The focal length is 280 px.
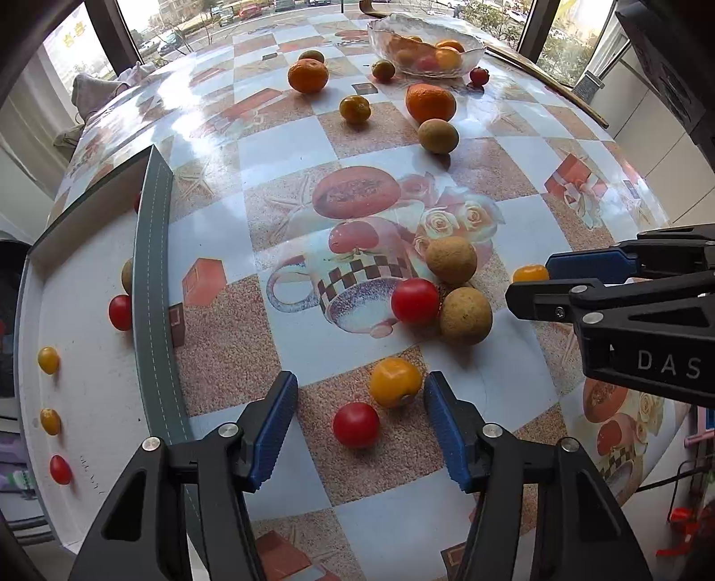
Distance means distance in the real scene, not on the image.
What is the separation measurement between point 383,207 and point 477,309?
8.0cm

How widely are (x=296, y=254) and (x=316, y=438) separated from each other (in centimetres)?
9.3

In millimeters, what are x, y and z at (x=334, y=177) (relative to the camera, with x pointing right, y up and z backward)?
(-16, 80, -158)

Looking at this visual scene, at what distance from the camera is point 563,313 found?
0.288 ft

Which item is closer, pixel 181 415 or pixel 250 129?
pixel 181 415

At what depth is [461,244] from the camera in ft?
0.39

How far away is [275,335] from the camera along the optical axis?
13.0 centimetres

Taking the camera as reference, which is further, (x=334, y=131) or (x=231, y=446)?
(x=334, y=131)

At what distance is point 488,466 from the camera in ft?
0.20

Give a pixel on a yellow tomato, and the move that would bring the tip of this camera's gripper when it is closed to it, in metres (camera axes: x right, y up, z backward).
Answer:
(395, 381), offset (0.014, 0.004, 0.024)

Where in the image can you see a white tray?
[85,357]

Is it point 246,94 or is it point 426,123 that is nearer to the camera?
point 426,123

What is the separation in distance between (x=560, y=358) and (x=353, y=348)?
11.7 cm

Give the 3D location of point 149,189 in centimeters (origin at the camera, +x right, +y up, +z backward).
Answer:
(-13.3, 7.3, -12.4)

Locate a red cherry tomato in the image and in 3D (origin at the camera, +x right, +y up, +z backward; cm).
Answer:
[356,423], at (-0.2, -4.7, -10.4)

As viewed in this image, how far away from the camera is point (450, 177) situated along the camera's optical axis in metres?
0.16

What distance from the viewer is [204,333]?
0.426 ft

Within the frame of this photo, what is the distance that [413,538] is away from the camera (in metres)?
0.10

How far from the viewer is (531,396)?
0.391 ft

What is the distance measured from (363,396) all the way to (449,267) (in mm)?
71
